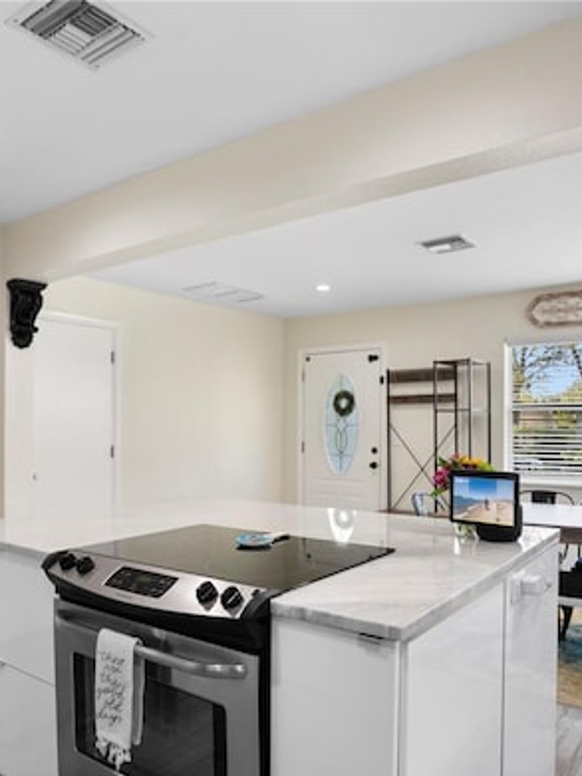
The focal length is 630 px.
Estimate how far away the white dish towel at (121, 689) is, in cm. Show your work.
Edge pixels: (120, 632), (117, 768)
Physical size ≈ 33.6 cm
Apparent size = sqrt((120 - 117)^2 + (768 - 632)^2) = 136 px
Distance = focal length * physical size / apparent size = 630 * 33.6 / 136 = 155.6 cm
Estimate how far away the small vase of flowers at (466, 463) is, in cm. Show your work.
Edge pixels: (432, 493), (489, 463)
Physical size ≈ 21.2 cm
Apparent size = sqrt((489 - 432)^2 + (493 - 463)^2) = 64 px
Distance = focal length * physical size / apparent size = 630 * 21.2 / 64 = 208.7 cm
